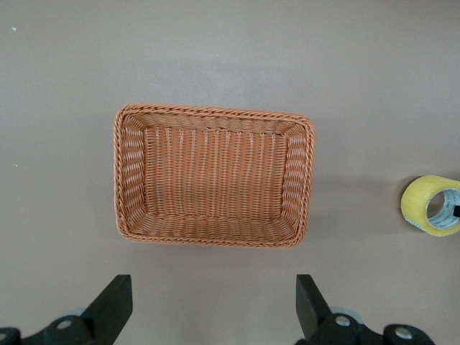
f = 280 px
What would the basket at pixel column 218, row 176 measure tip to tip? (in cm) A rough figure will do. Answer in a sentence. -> Tip to tip, the basket at pixel column 218, row 176 measures about 34 cm.
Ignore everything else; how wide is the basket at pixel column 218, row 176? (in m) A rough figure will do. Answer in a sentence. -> For the basket at pixel column 218, row 176, the width is 0.24 m.
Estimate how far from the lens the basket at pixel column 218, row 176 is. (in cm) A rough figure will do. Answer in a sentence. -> The z-distance from the camera to the basket at pixel column 218, row 176 is 54 cm.
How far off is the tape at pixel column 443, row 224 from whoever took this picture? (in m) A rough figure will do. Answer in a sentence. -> The tape at pixel column 443, row 224 appears at a camera distance of 0.55 m.
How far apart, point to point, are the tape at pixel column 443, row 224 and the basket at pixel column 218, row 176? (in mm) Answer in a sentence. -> A string stretched from the tape at pixel column 443, row 224 to the basket at pixel column 218, row 176 would measure 456 mm.
